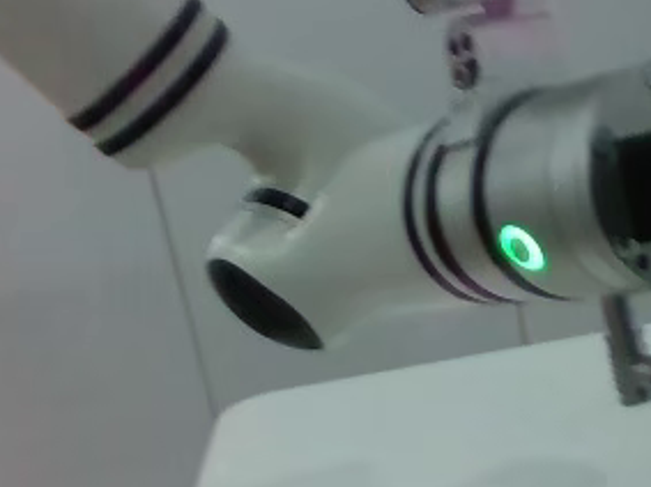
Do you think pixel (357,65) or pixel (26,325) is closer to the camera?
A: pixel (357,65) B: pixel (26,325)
A: pixel (357,65)
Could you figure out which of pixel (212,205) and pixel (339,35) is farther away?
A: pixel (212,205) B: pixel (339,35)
A: pixel (212,205)
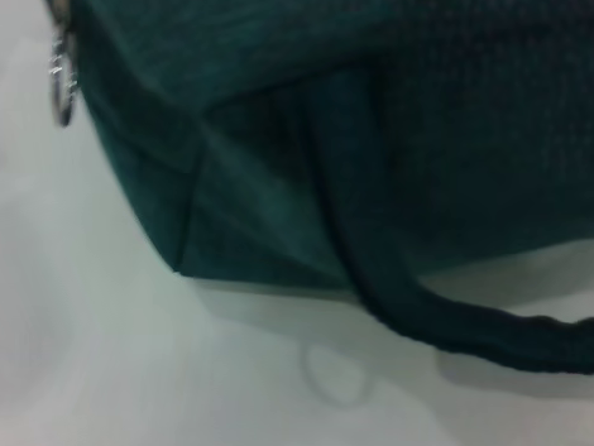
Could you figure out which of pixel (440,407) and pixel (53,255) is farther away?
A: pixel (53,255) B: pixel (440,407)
A: pixel (53,255)
